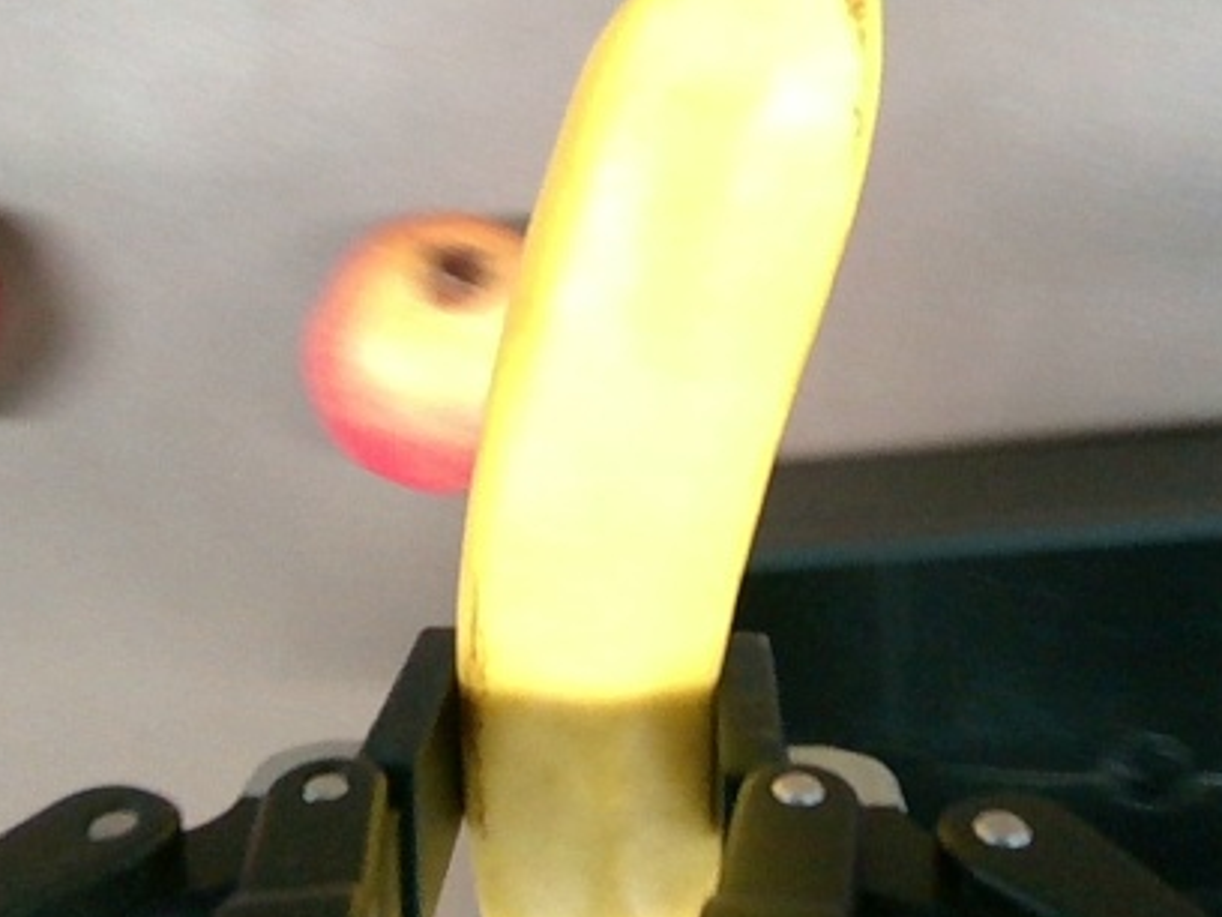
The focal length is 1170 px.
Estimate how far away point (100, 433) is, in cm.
38.2
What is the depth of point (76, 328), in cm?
37.7
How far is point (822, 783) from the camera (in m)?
0.118
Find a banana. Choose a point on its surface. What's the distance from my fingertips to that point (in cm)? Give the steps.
Where the fingertips would meet: at (589, 736), depth: about 16.4 cm
Banana: at (696, 208), depth: about 12.3 cm
Ahead = object depth - fingertip depth = 12.3 - 16.4 = -4.1 cm
Right of the fingertips: about 1.4 cm
Down from the fingertips: about -7.2 cm
Straight-line distance = sqrt(ahead^2 + right^2 + down^2) = sqrt((-4.1)^2 + 1.4^2 + (-7.2)^2) = 8.4 cm
